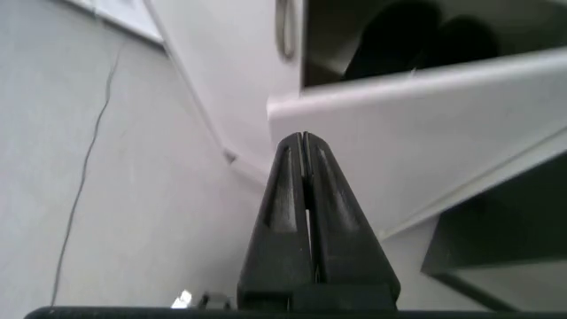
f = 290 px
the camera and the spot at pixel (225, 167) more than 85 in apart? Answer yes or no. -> No.
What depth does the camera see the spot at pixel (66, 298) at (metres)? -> 0.902 m from the camera.
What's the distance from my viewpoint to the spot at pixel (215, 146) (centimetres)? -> 102.7 cm.
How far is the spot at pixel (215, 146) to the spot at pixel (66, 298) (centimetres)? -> Roughly 67.0 cm.
